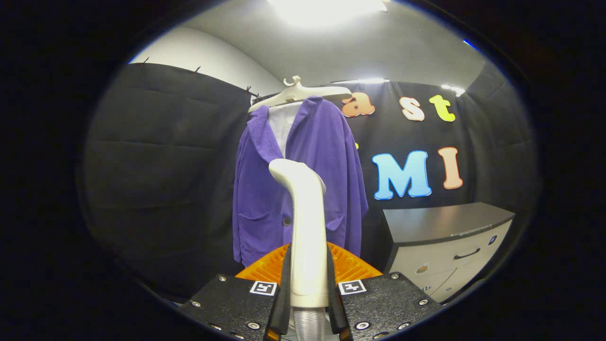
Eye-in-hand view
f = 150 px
Depth difference? the jacket at (326, 157) vs. the steamer at (306, 223). Report lengths in cm. -> About 26.1 centimetres.
Depth difference? the spot at (267, 91) vs. the spot at (276, 263). Report lengths in cm. -> About 210.6 centimetres.
Depth difference? the spot at (258, 82) vs. the spot at (237, 105). Report lengths in cm. -> About 85.6 centimetres.
Depth difference? the spot at (387, 78) vs. the spot at (436, 189). Report lengths in cm. -> About 157.3 centimetres.
Along the viewing direction, how far away is the spot at (335, 72)? Report lengths in cm. -> About 234.8 centimetres.
